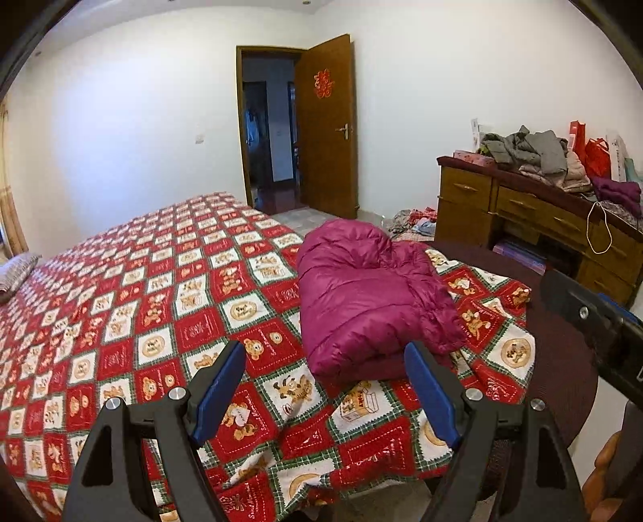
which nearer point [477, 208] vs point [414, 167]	point [477, 208]
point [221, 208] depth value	42.0 inches
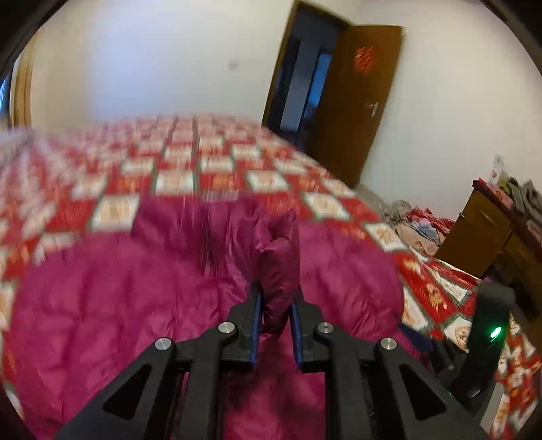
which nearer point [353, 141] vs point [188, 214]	point [188, 214]
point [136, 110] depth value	52.7 inches
